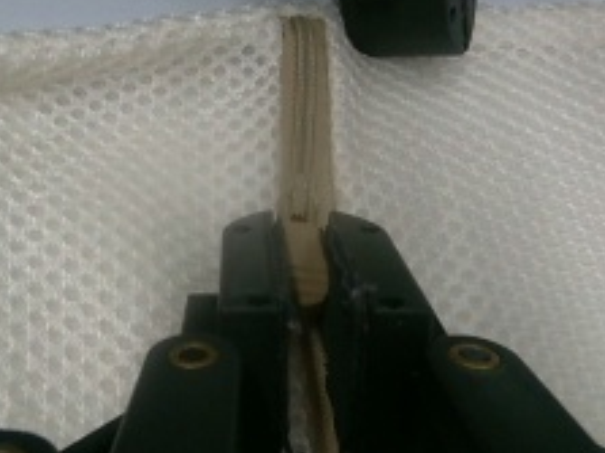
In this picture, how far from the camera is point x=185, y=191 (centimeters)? About 11.9 cm
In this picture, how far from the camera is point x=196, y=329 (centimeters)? About 8.0 cm
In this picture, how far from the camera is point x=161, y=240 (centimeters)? About 11.5 cm
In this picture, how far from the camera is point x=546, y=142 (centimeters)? About 14.2 cm
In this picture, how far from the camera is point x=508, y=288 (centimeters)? About 12.7 cm
